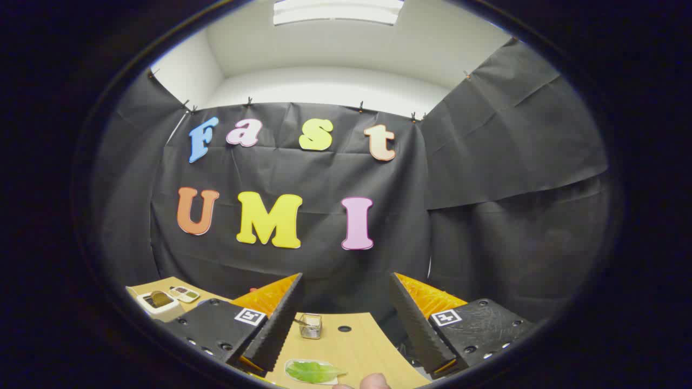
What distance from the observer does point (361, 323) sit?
55.8 cm

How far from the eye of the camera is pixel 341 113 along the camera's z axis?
1.035 m

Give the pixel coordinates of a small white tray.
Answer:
(297, 363)

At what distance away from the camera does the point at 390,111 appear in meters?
1.113

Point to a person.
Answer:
[374,381]

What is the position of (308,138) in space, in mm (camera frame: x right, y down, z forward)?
(-254, -399, 960)

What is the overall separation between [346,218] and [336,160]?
37.7 centimetres

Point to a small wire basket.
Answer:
(311, 326)

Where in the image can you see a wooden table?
[357, 346]

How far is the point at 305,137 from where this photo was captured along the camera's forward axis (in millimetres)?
958

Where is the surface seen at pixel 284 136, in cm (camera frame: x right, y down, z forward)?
(-39.9, -41.5, 93.5)

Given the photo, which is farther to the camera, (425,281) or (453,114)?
(425,281)

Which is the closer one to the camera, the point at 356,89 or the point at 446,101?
the point at 446,101

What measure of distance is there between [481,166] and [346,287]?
92.9 centimetres

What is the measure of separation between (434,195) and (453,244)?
324mm

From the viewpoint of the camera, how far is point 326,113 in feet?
3.331

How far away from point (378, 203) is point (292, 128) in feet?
2.397

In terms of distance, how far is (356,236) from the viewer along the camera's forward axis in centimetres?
88.7

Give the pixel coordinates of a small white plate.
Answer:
(184,294)

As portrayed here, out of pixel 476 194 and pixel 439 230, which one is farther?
pixel 439 230

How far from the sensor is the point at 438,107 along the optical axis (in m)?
0.779

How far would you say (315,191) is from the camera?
916 mm

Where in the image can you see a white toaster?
(158, 302)
